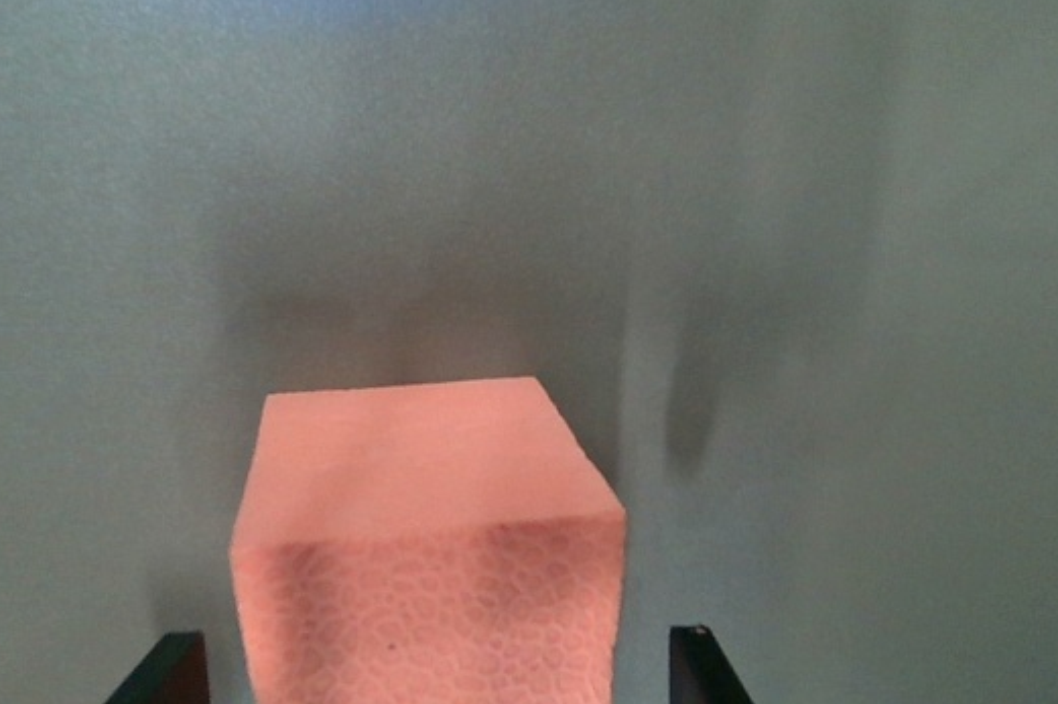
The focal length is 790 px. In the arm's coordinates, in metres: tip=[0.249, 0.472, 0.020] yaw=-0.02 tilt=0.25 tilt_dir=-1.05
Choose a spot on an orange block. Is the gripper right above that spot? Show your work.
Orange block: pixel (427, 550)
Where the gripper would land: (440, 638)
Offset right in the image ≈ -0.003 m
Offset up in the image ≈ 0.044 m
Image right, in the arm's axes = (cos(yaw), sin(yaw)) = (cos(-0.02), sin(-0.02)) = (1.000, -0.020)
Image up, in the arm's axes = (-sin(yaw), cos(yaw)) = (0.020, 1.000)
Move = offset right * image right + offset up * image up = -0.003 * (1.000, -0.020) + 0.044 * (0.020, 1.000) = (-0.002, 0.044) m
Target = tip + move = (0.249, 0.472) + (-0.002, 0.044) = (0.247, 0.516) m
Distance to move = sqrt((-0.002)^2 + 0.044^2) = 0.044 m
Lined up (within 0.02 m)? 0.044 >= 0.02, so no
